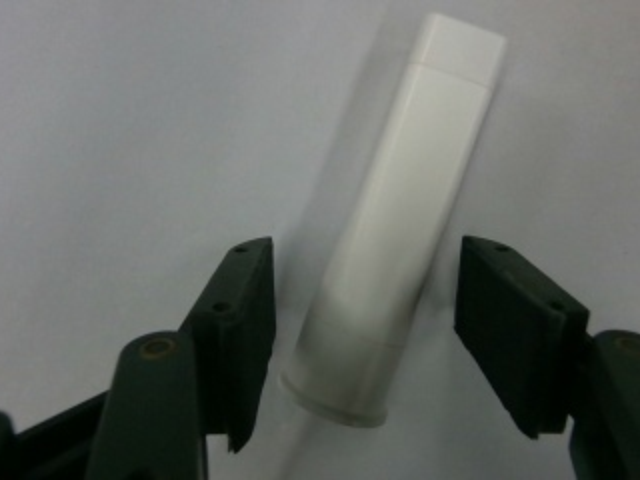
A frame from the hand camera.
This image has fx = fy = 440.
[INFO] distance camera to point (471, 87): 9.1 cm
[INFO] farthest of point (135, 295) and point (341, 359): Point (135, 295)
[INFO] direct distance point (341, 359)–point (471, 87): 6.4 cm
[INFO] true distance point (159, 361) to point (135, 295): 6.1 cm
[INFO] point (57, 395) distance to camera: 11.7 cm
